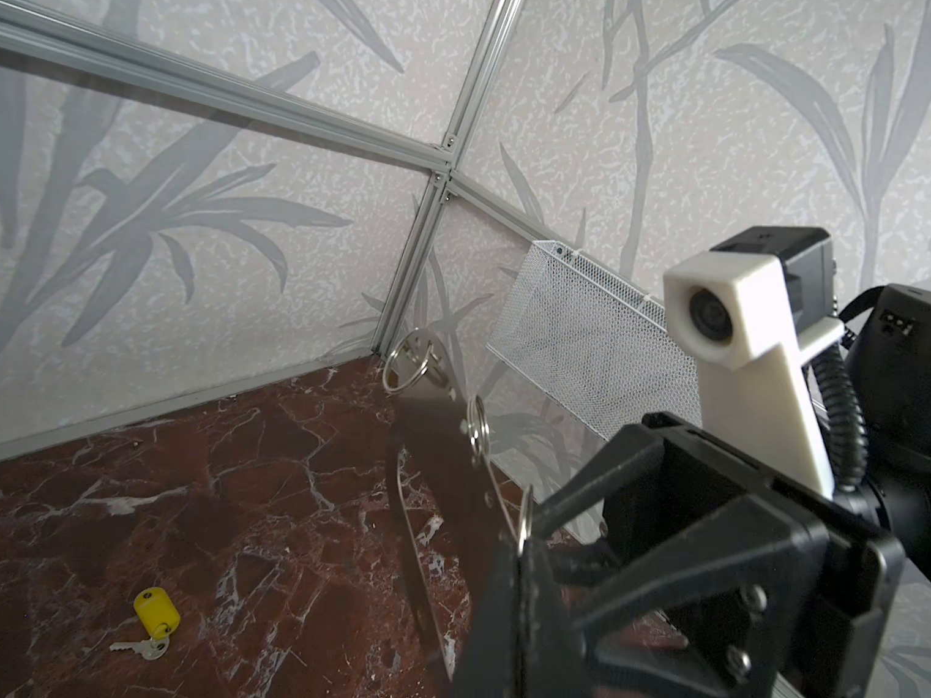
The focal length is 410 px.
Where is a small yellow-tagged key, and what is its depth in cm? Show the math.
Position in the image: (157, 613)
Endpoints: (143, 590), (170, 634)
Apparent size = √((170 - 143)² + (634 - 590)²) = 52 px
Physical size ≈ 4.9 cm
Distance from the camera = focal length · physical size / apparent size = 410 · 4.9 / 52 = 38.6 cm
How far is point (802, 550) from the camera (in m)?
0.121
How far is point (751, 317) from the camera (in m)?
0.124
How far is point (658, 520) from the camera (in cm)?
17.5
